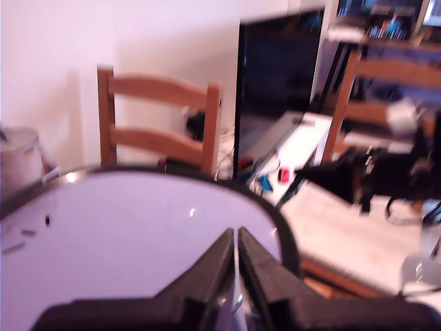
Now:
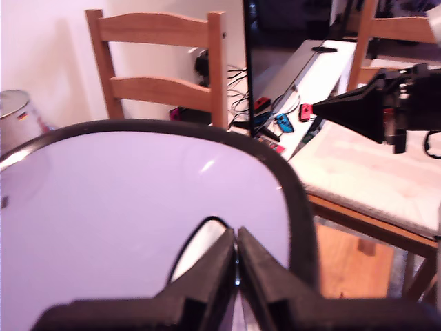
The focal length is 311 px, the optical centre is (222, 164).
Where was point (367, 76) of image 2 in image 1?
[341, 149]
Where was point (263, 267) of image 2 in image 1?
on the gripper
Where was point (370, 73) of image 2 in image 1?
[343, 147]
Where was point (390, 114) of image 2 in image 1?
[357, 179]
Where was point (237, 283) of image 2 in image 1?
moved
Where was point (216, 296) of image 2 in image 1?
on the gripper
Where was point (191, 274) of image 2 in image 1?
on the gripper
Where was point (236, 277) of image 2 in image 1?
moved
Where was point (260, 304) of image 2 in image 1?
on the gripper
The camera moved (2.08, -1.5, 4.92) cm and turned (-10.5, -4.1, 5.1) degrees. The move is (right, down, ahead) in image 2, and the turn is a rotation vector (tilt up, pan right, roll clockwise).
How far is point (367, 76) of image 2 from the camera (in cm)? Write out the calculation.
In image 1: (341, 149)
Lens distortion: small
Corrected for the turn = (341, 149) rotated by (10.5, 4.1, -5.1) degrees = (367, 77)
Shift in y = 77 − 76 = 1 px, too small to triangulate
Estimated depth ≈ 96.9 cm
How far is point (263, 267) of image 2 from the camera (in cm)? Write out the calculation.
In image 1: it moves with the camera, so can't triangulate
Estimated depth ≈ 9.4 cm
